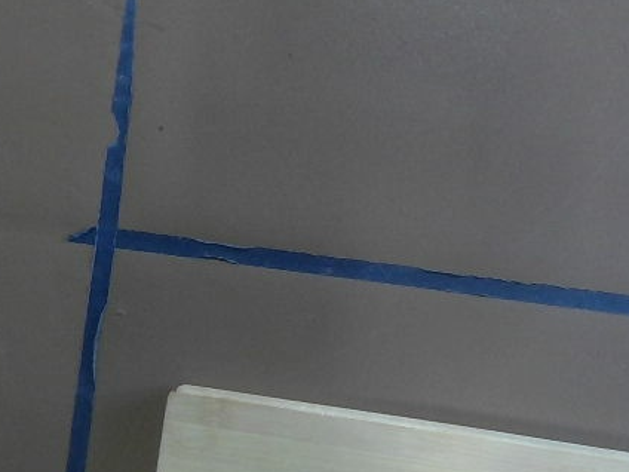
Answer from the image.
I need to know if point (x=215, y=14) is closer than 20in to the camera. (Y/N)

Y

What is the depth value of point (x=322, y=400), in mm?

346

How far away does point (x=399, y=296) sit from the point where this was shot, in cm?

34.5

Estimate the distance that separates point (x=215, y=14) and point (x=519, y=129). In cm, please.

16.5

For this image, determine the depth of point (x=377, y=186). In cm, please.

34.9

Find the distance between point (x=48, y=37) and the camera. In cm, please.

36.8

